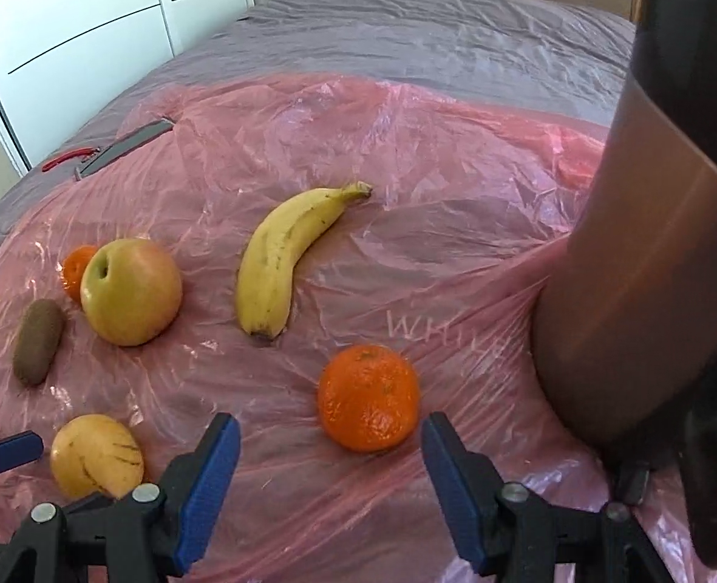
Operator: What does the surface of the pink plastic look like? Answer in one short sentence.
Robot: It is shiny, see-through and wrinkled.
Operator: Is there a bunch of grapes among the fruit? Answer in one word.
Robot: No
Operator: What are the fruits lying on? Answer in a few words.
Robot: A pink plastic sheet
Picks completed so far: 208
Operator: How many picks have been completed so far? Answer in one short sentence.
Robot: 208 picks have been completed so far.
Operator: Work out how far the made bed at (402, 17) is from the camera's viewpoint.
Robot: 852 mm
